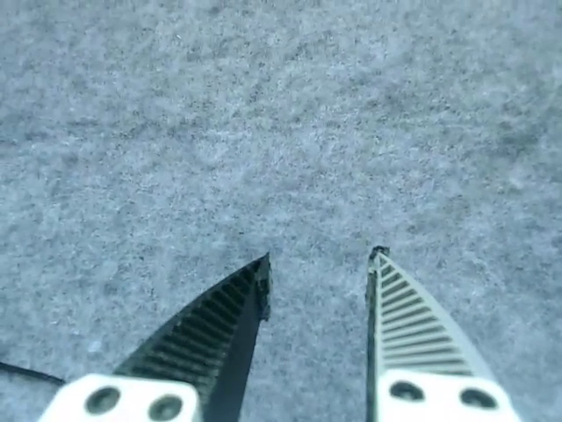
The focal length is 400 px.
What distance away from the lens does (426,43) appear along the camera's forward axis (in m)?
0.157

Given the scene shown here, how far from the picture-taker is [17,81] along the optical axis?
17.6cm

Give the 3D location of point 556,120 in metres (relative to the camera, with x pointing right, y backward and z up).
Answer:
(0.101, -0.146, 0.033)

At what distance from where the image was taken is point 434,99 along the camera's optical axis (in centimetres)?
15.2

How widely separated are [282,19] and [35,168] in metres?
0.121

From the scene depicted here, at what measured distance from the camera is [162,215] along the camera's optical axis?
0.515ft

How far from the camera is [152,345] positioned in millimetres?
87

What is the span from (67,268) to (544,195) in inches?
7.15

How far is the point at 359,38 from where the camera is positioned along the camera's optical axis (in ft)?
0.526

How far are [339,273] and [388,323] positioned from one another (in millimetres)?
51

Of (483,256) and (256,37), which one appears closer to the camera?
(483,256)

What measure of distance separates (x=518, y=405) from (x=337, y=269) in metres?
0.073

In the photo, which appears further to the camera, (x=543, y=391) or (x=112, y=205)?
(x=112, y=205)

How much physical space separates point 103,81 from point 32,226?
67 mm

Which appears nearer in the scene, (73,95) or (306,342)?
(306,342)

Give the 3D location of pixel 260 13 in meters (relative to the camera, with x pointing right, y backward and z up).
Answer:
(-0.008, -0.167, 0.083)

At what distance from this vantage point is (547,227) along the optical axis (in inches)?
5.50

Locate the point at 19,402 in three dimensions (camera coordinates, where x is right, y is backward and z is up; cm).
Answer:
(-10.0, -15.1, -7.3)

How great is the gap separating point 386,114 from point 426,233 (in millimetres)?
48

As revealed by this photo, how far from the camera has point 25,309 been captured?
0.516 feet

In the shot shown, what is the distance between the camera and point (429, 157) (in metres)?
0.149
